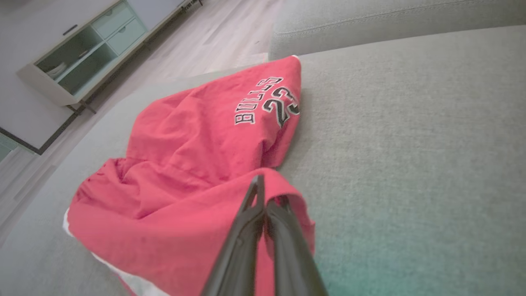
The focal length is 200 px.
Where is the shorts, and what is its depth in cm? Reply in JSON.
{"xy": [193, 164], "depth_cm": 17.8}
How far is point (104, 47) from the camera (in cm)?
170.4
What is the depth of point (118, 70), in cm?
215.0
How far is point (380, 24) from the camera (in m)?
0.371
